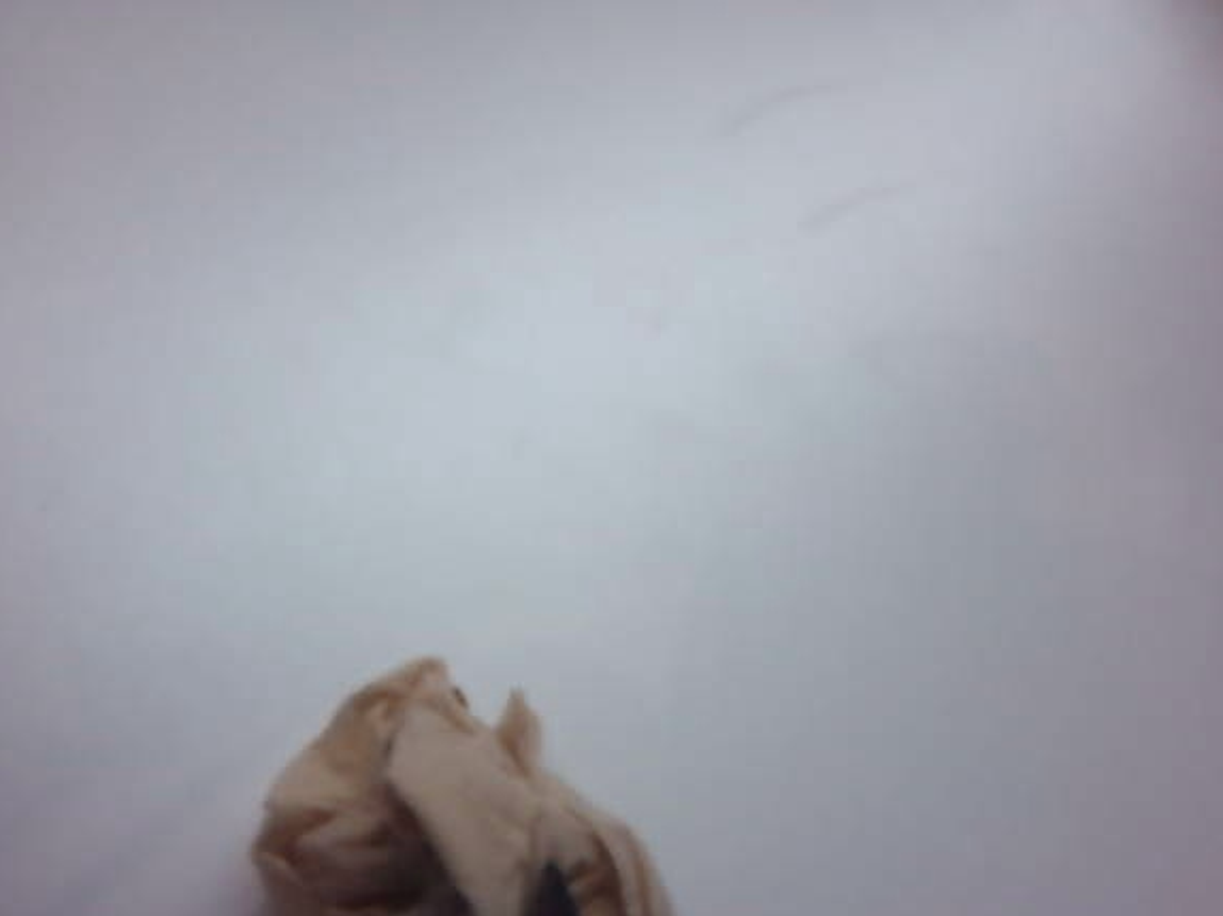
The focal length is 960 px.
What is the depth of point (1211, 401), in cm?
22.3
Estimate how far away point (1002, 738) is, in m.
0.16
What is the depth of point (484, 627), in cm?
14.4
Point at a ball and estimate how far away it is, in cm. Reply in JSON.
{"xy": [388, 821], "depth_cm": 10.7}
